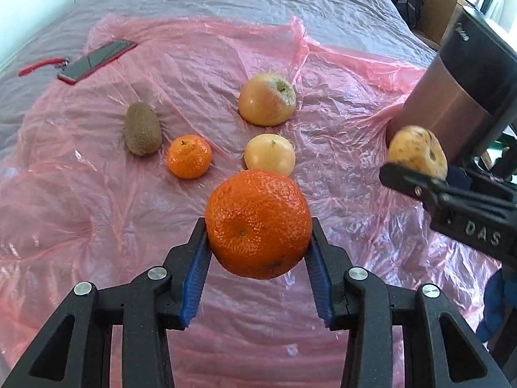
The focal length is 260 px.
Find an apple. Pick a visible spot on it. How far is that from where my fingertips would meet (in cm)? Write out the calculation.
Where the fingertips would meet: pixel (254, 225), depth ~ 13.1 cm
Apple: pixel (266, 102), depth ~ 29.6 cm
Ahead = object depth - fingertip depth = 29.6 - 13.1 = 16.5 cm
Right of the fingertips ~ 1.4 cm
Down from the fingertips ~ -10.1 cm
Total distance = sqrt(ahead**2 + right**2 + down**2) = sqrt(16.5**2 + 1.4**2 + (-10.1)**2) = 19.4 cm
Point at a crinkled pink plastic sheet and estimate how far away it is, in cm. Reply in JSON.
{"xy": [74, 209], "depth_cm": 19.5}
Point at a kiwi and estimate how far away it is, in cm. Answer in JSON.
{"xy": [141, 124], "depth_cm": 25.5}
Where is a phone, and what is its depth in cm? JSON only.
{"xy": [90, 62], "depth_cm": 37.4}
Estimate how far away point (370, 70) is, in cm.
41.5
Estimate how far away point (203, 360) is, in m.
0.134
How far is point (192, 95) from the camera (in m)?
0.314
